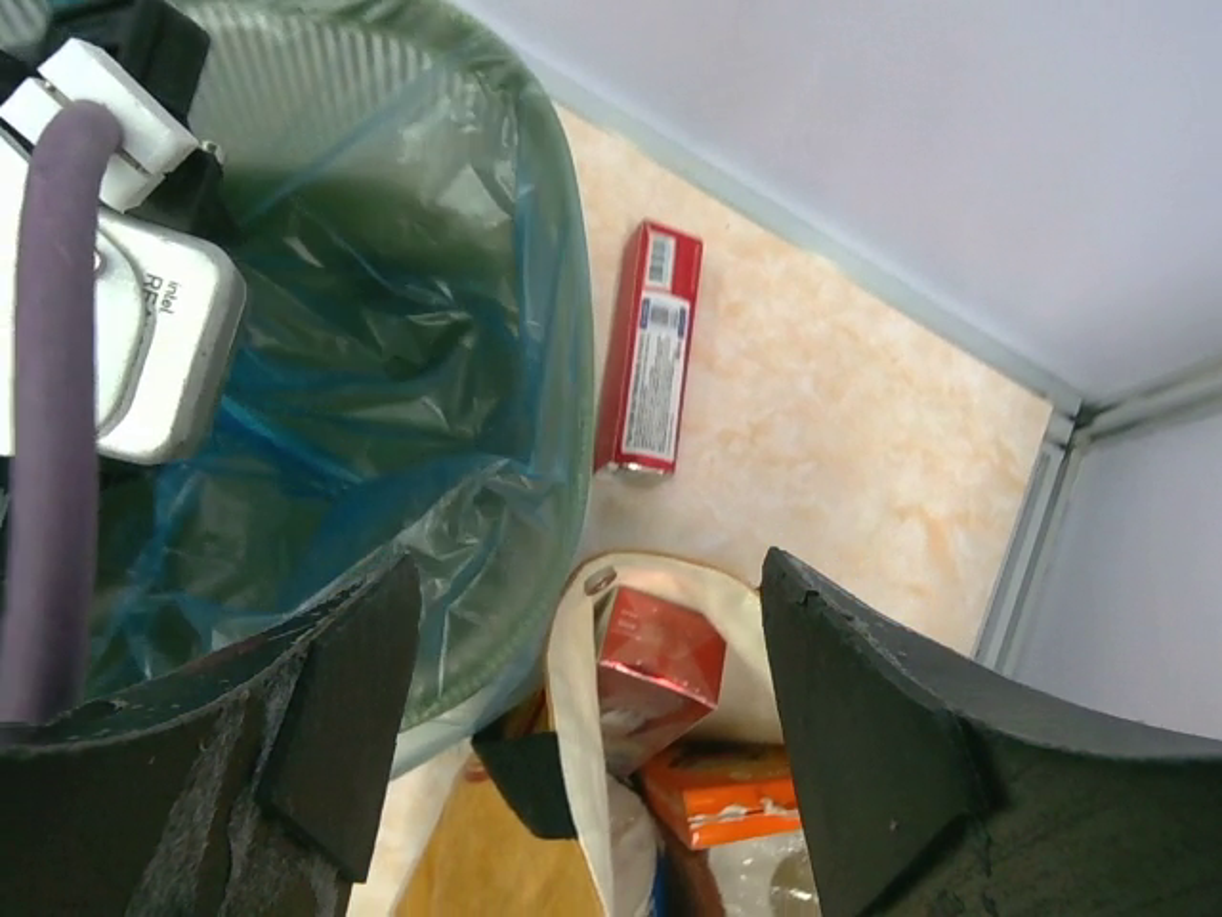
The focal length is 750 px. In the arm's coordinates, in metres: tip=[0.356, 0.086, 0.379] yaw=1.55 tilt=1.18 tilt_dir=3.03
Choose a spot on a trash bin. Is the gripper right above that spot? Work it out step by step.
Trash bin: pixel (409, 161)
Going straight down, the gripper lands at: (539, 605)
Offset right in the picture ≈ -0.049 m
Offset up in the picture ≈ 0.154 m
Picture right, in the arm's axes = (cos(yaw), sin(yaw)) = (cos(1.55), sin(1.55)) = (0.021, 1.000)
Picture up, in the arm's axes = (-sin(yaw), cos(yaw)) = (-1.000, 0.021)
Move = offset right · picture right + offset up · picture up = -0.049 · (0.021, 1.000) + 0.154 · (-1.000, 0.021) = (-0.155, -0.046) m
Target = tip + move = (0.356, 0.086) + (-0.155, -0.046) = (0.201, 0.040) m
Length of the move = √((-0.155)² + (-0.046)²) = 0.162 m
Lined up (within 0.02 m)? 0.162 ≥ 0.02, so no
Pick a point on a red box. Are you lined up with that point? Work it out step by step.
Red box: pixel (659, 276)
Going straight down, the gripper lands at: (539, 605)
Offset right in the picture ≈ 0.110 m
Offset up in the picture ≈ 0.257 m
Picture right, in the arm's axes = (cos(yaw), sin(yaw)) = (cos(1.55), sin(1.55)) = (0.021, 1.000)
Picture up, in the arm's axes = (-sin(yaw), cos(yaw)) = (-1.000, 0.021)
Move = offset right · picture right + offset up · picture up = 0.110 · (0.021, 1.000) + 0.257 · (-1.000, 0.021) = (-0.255, 0.115) m
Target = tip + move = (0.356, 0.086) + (-0.255, 0.115) = (0.101, 0.201) m
Length of the move = √((-0.255)² + 0.115²) = 0.280 m
Lined up (within 0.02 m)? 0.280 ≥ 0.02, so no
